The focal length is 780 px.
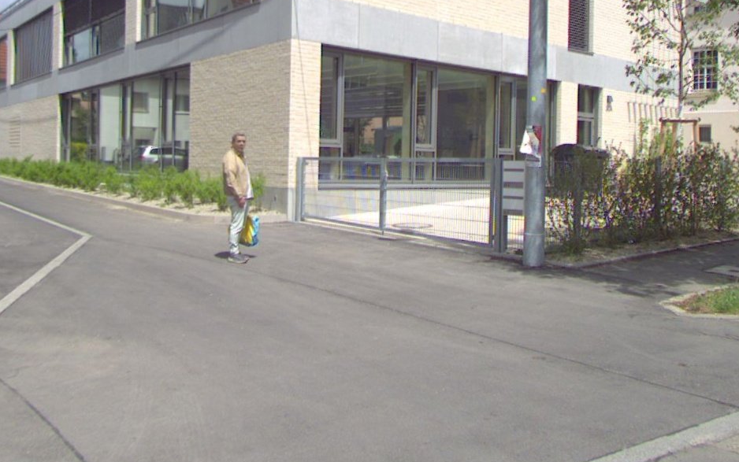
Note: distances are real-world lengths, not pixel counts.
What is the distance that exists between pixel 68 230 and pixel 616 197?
30.0 feet

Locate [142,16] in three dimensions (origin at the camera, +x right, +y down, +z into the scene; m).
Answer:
(-6.79, -6.17, 22.43)

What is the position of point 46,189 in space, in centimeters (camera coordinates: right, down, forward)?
(-1028, -126, 2405)

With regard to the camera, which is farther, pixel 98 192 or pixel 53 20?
pixel 53 20

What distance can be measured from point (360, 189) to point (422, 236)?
4.27 metres

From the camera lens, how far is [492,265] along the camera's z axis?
10.2 metres

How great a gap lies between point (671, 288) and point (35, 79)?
2966 centimetres

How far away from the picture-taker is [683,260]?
1092 cm

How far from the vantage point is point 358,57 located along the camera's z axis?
736 inches

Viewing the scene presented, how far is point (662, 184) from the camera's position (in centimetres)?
1216

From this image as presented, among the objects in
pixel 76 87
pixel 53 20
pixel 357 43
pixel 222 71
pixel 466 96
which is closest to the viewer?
pixel 357 43

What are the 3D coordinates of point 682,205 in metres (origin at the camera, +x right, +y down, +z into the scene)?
(4.86, -0.43, 12.82)

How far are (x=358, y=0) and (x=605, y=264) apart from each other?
881cm

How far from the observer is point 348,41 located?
16609 mm

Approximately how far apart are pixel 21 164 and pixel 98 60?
5963 mm

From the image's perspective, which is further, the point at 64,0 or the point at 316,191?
the point at 64,0

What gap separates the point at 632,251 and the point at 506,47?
34.4ft

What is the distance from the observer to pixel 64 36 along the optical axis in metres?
29.2

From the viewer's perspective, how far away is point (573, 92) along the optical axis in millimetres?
23094

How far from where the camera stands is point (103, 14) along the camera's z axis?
25.1 meters

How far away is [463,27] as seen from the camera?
19.3m

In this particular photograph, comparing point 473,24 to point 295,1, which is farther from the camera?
point 473,24

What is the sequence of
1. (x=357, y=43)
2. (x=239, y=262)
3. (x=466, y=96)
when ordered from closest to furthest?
(x=239, y=262) < (x=357, y=43) < (x=466, y=96)
